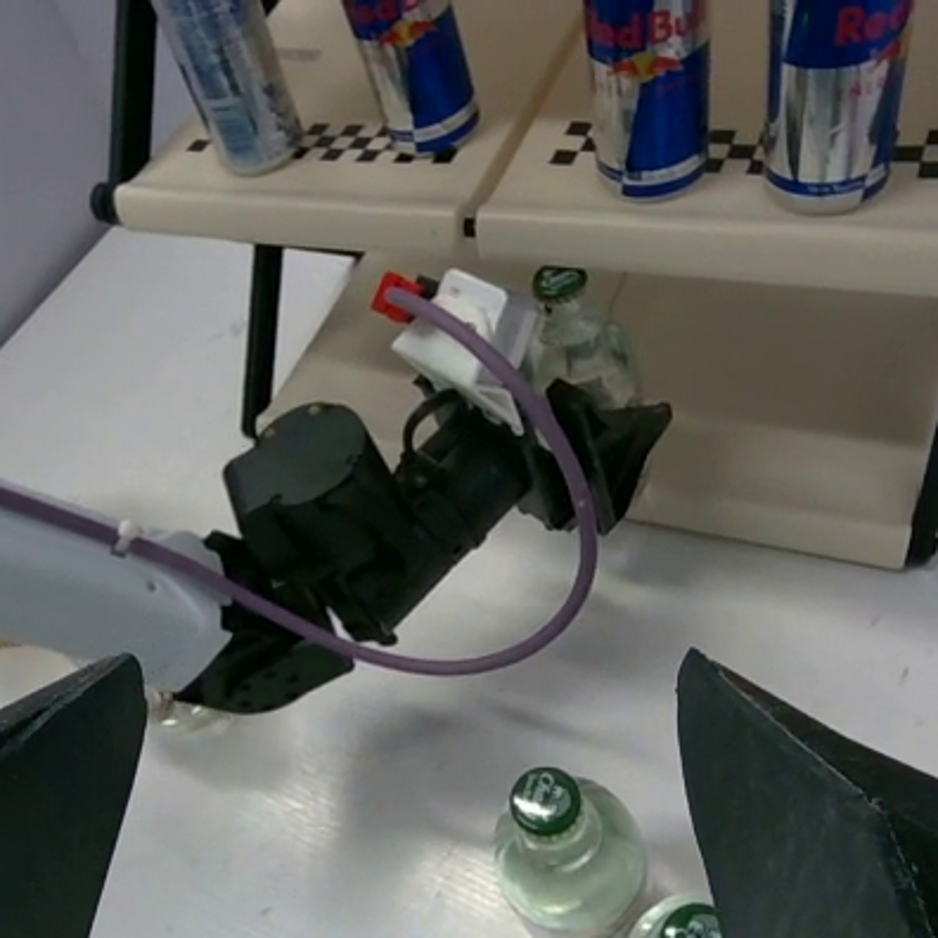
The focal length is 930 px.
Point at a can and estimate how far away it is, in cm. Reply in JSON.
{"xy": [837, 60], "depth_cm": 34.9}
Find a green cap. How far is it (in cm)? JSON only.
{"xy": [548, 794], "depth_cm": 34.7}
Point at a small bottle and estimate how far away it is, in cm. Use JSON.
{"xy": [569, 851], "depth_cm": 35.5}
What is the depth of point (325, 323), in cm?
76.1
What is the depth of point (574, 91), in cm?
50.1
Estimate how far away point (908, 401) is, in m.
0.582
